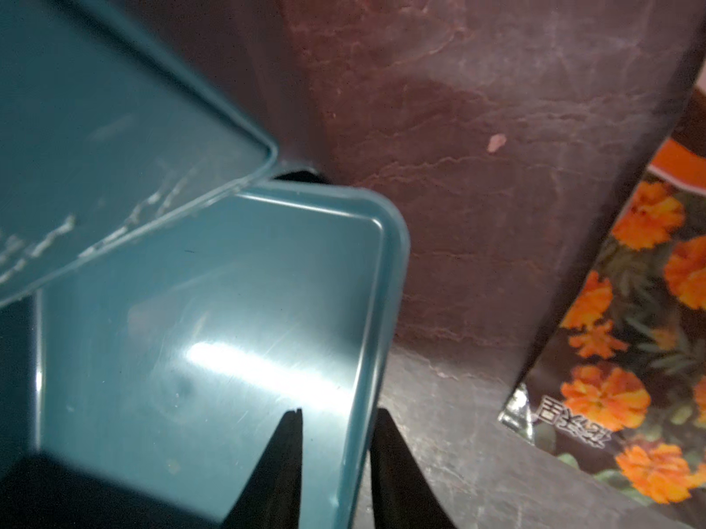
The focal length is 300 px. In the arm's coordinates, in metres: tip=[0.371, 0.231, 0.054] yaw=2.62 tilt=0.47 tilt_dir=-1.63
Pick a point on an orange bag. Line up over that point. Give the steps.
Orange bag: at (670, 321)
Spot straight below the gripper: (352, 375)
Gap right in the image ~ 0.114 m
Gap up in the image ~ 0.030 m
Image right, in the arm's axes = (cos(yaw), sin(yaw)) = (cos(2.62), sin(2.62)) = (-0.867, 0.498)
Image up, in the arm's axes = (-sin(yaw), cos(yaw)) = (-0.498, -0.867)
Move = gap right * image right + gap up * image up = 0.114 * (-0.867, 0.498) + 0.030 * (-0.498, -0.867) = (-0.114, 0.031) m
Target = tip + move = (0.371, 0.231) + (-0.114, 0.031) = (0.257, 0.262) m
Length of the move = sqrt((-0.114)**2 + 0.031**2) = 0.118 m
Already lined up (within 0.02 m)? 0.118 >= 0.02, so no
